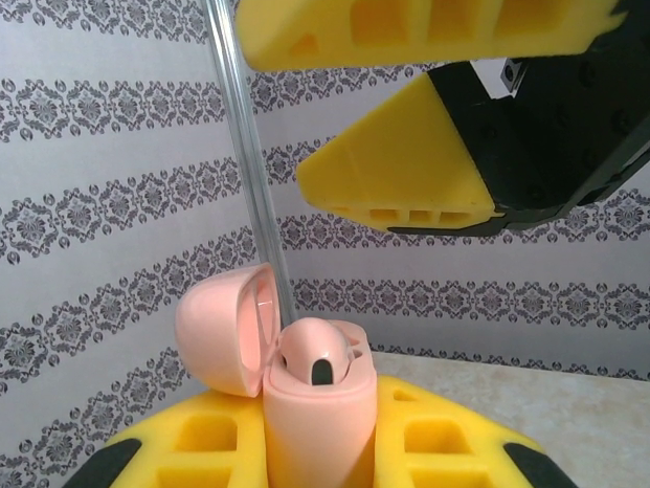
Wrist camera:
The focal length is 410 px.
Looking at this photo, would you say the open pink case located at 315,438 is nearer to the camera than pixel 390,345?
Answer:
Yes.
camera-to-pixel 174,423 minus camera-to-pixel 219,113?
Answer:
-27.0 inches.
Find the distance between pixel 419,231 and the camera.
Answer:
5.8 inches.
